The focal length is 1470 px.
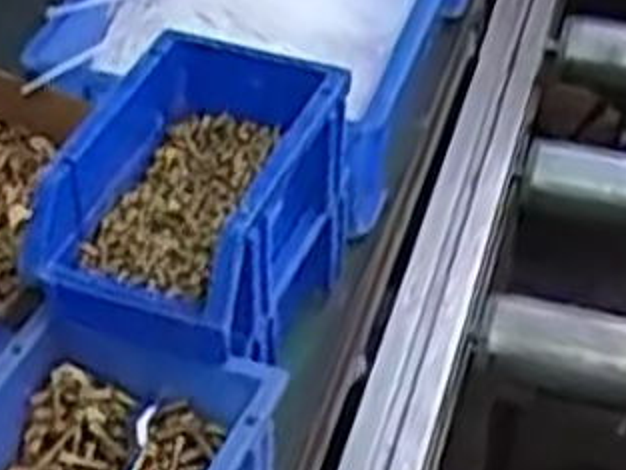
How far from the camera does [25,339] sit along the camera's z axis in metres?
0.656

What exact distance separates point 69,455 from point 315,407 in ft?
0.425

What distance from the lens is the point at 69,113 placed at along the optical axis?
81.4cm

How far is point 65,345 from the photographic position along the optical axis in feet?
2.186

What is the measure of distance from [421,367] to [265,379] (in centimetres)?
17.3

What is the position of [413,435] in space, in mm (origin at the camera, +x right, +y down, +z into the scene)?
(51, 102, 758)

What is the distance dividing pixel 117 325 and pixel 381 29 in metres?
0.307

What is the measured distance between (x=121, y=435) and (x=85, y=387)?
1.13 inches

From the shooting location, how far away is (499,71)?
1.013m

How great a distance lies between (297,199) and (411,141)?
6.44 inches

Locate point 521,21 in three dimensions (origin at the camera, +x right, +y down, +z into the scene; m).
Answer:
(0.150, -0.155, 1.063)

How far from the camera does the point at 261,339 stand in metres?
0.667

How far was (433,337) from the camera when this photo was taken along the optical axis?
31.76 inches

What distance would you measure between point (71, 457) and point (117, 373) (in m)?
0.042

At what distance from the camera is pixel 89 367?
26.23 inches

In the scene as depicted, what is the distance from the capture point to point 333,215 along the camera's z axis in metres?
0.757

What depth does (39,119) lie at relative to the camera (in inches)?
31.95

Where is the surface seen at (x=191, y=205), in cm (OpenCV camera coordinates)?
(-5.9, -1.5, 71.1)
